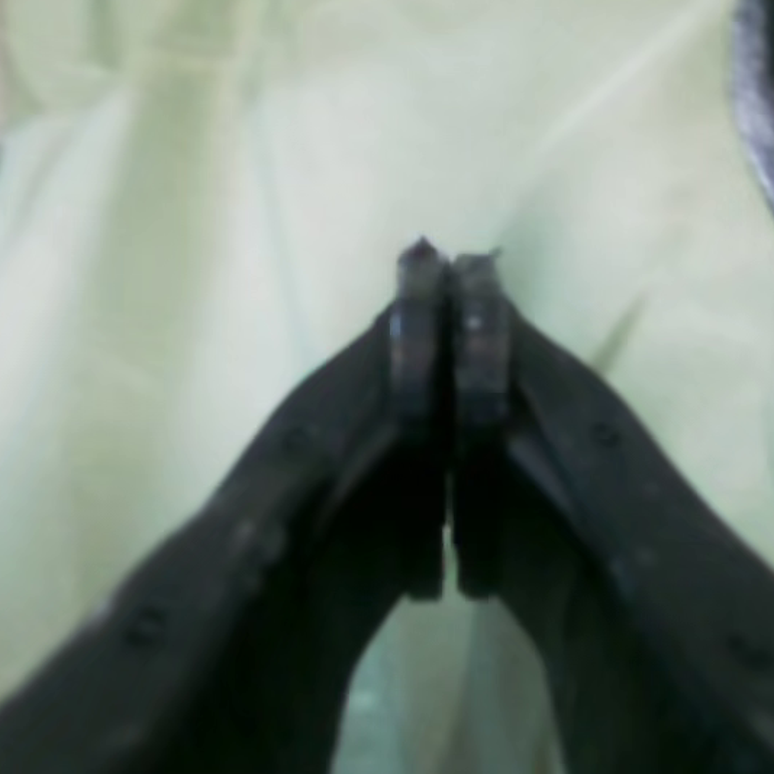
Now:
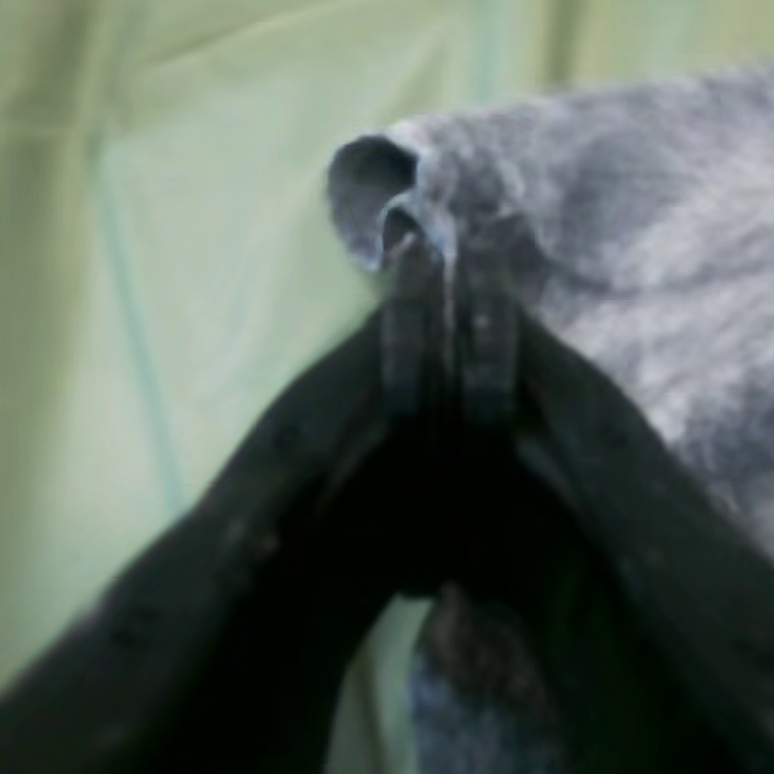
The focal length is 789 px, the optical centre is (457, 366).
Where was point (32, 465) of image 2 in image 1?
[169, 455]
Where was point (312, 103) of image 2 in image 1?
[520, 59]
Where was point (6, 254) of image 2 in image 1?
[150, 205]
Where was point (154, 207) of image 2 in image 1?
[321, 168]
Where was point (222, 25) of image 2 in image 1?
out of view
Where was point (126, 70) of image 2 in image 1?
out of view
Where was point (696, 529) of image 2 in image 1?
on the gripper
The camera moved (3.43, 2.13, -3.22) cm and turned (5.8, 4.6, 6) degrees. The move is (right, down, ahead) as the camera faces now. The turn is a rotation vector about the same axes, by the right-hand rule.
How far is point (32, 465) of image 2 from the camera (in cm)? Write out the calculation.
Same point in image 1: (169, 455)
Lens distortion: small
Without the rotation = (169, 455) rotated by (-5.8, -4.6, -6) degrees = (105, 576)
Disparity in y = 576 - 465 = 111 px
Pixels from centre = 576 - 366 = 210 px
Depth = (focal length * move down - pixels from centre * move ahead) / disparity = (789 * 2.13 - 210 * (-3.22)) / 111 = (1680.57 - (-676.2)) / 111 = 2356.77 / 111 = 21.2 cm
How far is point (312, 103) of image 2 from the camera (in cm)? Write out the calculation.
Same point in image 1: (520, 59)
Lens distortion: small
Without the rotation = (520, 59) rotated by (-5.8, -4.6, -6) degrees = (428, 147)
Disparity in x = 428 - 312 = 116 px
Pixels from centre = 428 - 457 = -29 px
Depth = (focal length * move right - pixels from centre * move ahead) / disparity = (789 * 3.43 - (-29) * (-3.22)) / 116 = (2706.27 - 93.38) / 116 = 2612.89 / 116 = 22.5 cm
